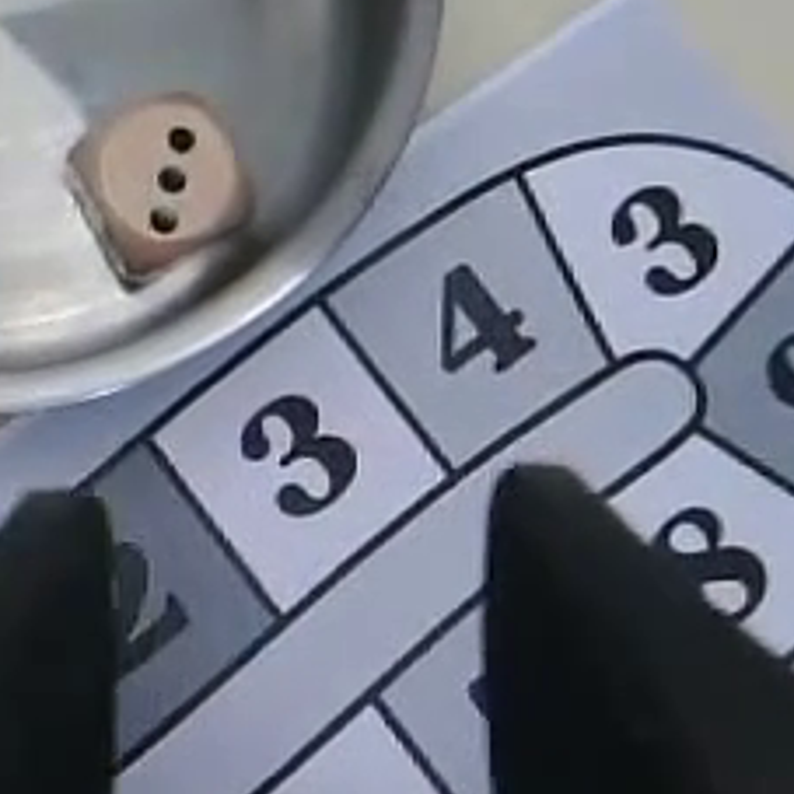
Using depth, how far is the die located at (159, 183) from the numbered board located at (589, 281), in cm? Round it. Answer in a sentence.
That's roughly 9 cm.

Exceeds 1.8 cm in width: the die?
yes

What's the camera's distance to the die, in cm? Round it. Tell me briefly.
Close to 33 cm.

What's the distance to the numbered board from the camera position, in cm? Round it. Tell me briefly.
Around 36 cm.

